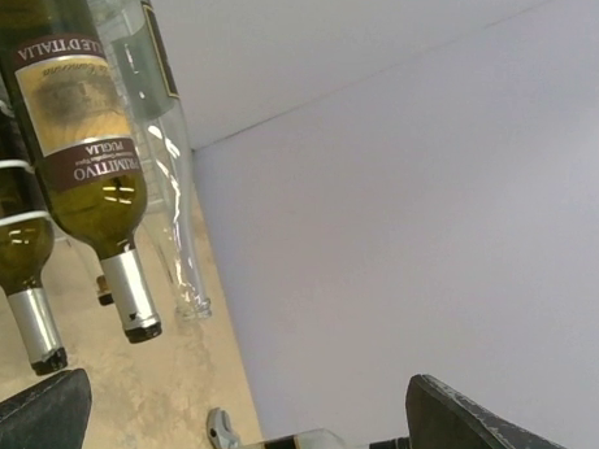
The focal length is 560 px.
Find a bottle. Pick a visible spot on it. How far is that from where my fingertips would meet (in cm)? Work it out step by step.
Where the fingertips would meet: pixel (247, 382), depth ≈ 14.8 cm
Bottle: pixel (74, 123), depth ≈ 38.1 cm
Forward = object depth − fingertip depth = 38.1 − 14.8 = 23.3 cm
Right of the fingertips ≈ -12.9 cm
Down from the fingertips ≈ -13.7 cm
Total distance = √(forward² + right² + down²) = √(23.3² + (-12.9)² + (-13.7)²) = 29.9 cm
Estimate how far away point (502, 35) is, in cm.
84.7
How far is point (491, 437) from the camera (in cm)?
9.6
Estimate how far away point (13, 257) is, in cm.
43.4
